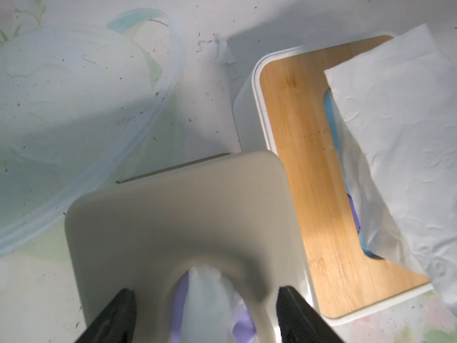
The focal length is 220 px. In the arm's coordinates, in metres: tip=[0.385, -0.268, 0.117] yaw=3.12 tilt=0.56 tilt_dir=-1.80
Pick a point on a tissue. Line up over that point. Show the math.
Tissue: at (419, 161)
Going straight down, the gripper lands at: (192, 236)
Gap right in the picture ≈ 0.103 m
Gap up in the picture ≈ 0.053 m
Picture right, in the arm's axes = (cos(yaw), sin(yaw)) = (cos(3.12), sin(3.12)) = (-1.000, 0.022)
Picture up, in the arm's axes = (-sin(yaw), cos(yaw)) = (-0.022, -1.000)
Move = gap right × picture right + gap up × picture up = 0.103 × (-1.000, 0.022) + 0.053 × (-0.022, -1.000) = (-0.104, -0.051) m
Goal = tip + move = (0.385, -0.268) + (-0.104, -0.051) = (0.281, -0.319) m
Length of the move = √((-0.104)² + (-0.051)²) = 0.116 m
Lined up before the move (within 0.02 m)? 0.116 ≥ 0.02, so no
